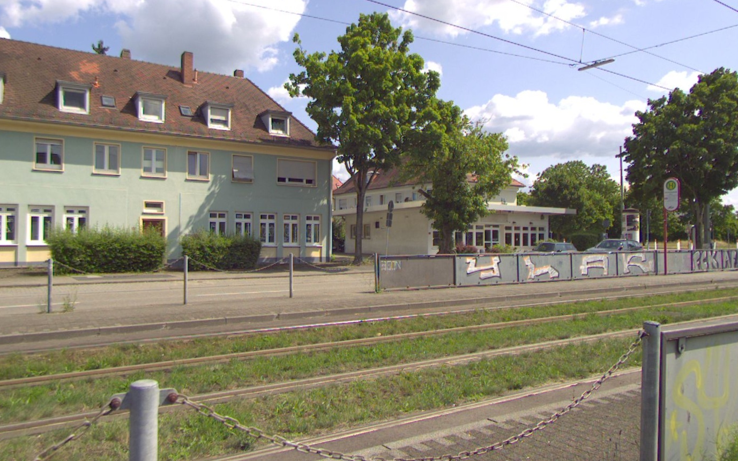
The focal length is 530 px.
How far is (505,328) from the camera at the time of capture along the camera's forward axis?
28.9 feet

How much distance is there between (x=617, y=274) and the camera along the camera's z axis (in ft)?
60.8

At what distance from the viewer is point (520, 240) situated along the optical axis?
4598 centimetres

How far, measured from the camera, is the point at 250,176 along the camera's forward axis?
27368 mm

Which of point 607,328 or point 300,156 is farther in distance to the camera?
point 300,156

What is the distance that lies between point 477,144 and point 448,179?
2.73 meters

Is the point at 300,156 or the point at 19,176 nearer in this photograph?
the point at 19,176

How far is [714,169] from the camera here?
1594 inches

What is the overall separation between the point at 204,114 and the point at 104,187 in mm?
6530

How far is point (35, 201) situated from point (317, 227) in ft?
46.6

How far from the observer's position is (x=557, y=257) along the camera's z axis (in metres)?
17.4

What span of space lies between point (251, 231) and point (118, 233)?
20.9 feet

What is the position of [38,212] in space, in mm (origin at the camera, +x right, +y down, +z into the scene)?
(-14555, -746, 22113)

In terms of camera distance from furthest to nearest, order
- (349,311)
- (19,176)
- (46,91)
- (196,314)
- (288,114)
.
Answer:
(288,114), (46,91), (19,176), (349,311), (196,314)

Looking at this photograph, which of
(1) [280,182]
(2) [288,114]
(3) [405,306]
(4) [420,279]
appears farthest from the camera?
(2) [288,114]

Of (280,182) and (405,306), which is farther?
(280,182)

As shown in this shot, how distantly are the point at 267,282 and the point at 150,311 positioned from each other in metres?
9.04

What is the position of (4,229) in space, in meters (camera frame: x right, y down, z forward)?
(-15.63, -0.04, 21.34)

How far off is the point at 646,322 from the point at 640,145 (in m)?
37.1

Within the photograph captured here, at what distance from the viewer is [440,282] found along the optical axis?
14.3m

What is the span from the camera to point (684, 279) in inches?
706

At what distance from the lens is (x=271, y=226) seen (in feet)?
93.4

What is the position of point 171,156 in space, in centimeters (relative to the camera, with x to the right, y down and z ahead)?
(-975, -353, 2526)
